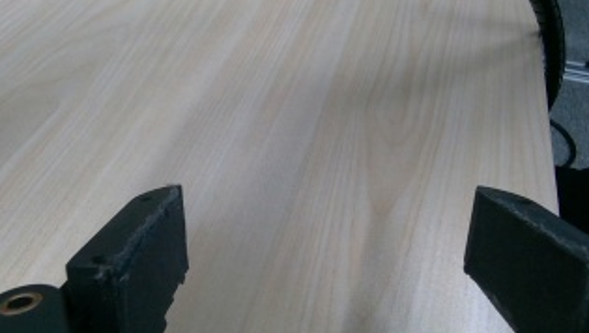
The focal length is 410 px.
Operator: What is the distance between the camera and the bench @ (270, 101), in metres?
Robot: 0.201m
Operator: Report the depth value at the point at (434, 180). Use metres.
Robot: 0.173m
Operator: Give an estimate of the distance between the point at (322, 206) and the bench @ (270, 101). Use metres.
Robot: 0.065m
Operator: What's the range from the camera to the point at (172, 212), in metres?
Robot: 0.091m
